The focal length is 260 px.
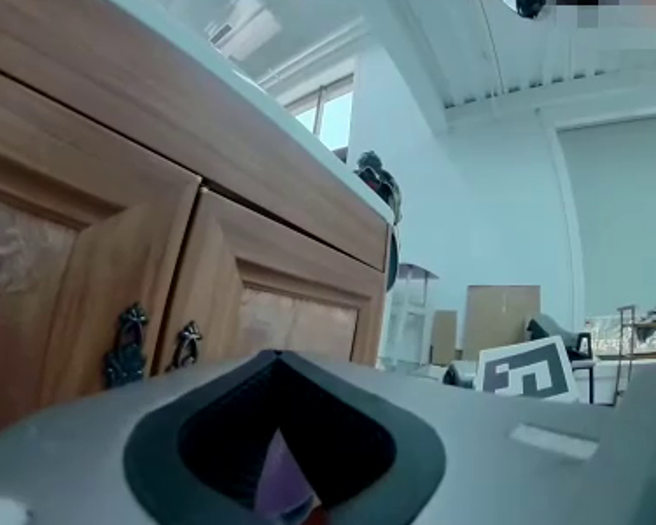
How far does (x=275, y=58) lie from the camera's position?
469.6 cm

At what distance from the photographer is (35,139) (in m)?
0.064

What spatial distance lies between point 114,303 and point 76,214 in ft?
0.157

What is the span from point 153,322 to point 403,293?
2309mm

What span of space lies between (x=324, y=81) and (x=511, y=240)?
4593 mm

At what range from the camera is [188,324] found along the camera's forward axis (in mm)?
139

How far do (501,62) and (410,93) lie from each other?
1418 mm

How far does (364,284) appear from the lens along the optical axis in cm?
31.5

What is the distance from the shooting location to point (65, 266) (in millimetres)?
87

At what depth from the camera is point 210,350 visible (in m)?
0.153

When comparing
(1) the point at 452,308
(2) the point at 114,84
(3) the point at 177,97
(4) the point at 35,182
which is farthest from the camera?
(1) the point at 452,308

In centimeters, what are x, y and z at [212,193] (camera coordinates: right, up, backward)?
(-7.1, 4.2, -14.9)

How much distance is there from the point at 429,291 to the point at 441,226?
671 millimetres

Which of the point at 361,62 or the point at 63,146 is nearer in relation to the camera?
the point at 63,146

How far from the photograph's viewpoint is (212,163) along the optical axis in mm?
146

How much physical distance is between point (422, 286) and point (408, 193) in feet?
3.808

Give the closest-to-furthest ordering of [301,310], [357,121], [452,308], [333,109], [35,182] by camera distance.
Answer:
[35,182] → [301,310] → [452,308] → [357,121] → [333,109]

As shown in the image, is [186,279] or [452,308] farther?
[452,308]

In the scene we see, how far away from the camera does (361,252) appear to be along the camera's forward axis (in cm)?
31.4

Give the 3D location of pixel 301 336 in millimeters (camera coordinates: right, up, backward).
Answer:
(-22, -67, -235)

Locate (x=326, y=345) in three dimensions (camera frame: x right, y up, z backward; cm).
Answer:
(0.0, -8.4, -26.8)

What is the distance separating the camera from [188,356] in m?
0.137
